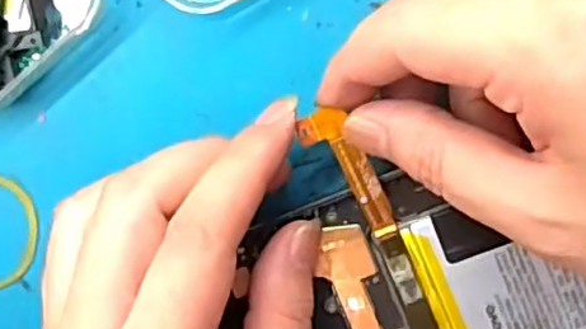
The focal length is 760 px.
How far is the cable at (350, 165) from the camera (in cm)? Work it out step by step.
Edge pixels: (314, 110), (380, 240)
Real size ≈ 4.3 cm
Size in the image = √((380 - 314)² + (240 - 110)²) = 146 px
Distance = focal length · real size / size in the image = 760 · 4.3 / 146 = 22.4 cm
